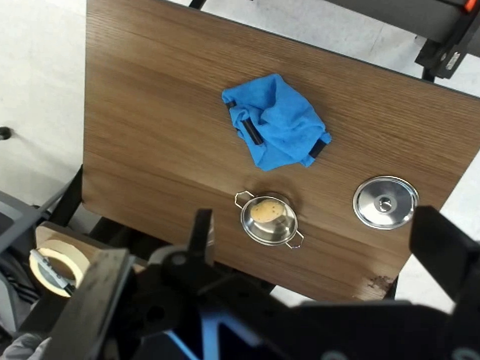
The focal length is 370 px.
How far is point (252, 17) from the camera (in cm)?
121.4
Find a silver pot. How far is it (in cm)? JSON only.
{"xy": [273, 233], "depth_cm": 66.3}
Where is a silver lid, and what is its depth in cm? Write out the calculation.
Pixel: (386, 198)
Edges: (353, 202), (417, 202)
Size in pixels = 417 - 353 = 64 px
Real size ~ 9.8 cm
Distance from the camera = focal length * real size / size in pixels = 370 * 9.8 / 64 = 56.7 cm
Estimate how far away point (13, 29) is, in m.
1.48
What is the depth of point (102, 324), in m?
0.08
